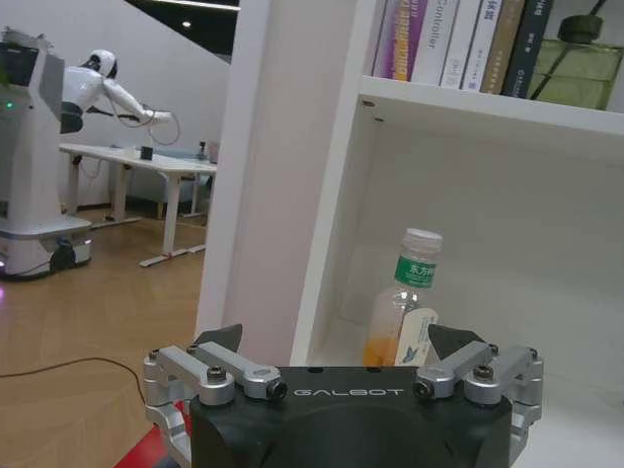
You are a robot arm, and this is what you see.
1. Where along the depth axis is point (x=146, y=328), counting from the camera?
198.9 centimetres.
2. I'd like to know the distance between the drink bottle at (x=402, y=299) and point (x=9, y=37).
259.8 centimetres.
3. please estimate depth for point (x=408, y=75)
43.1 centimetres.
4. Is point (x=465, y=309) or the drink bottle at (x=402, y=299) the nearer one?
The drink bottle at (x=402, y=299).
5. How much more distant from the viewpoint is point (x=183, y=204) than point (x=550, y=351)?
401.4 centimetres.
6. Give me the range from the camera to point (x=9, y=37).
209.3 centimetres.
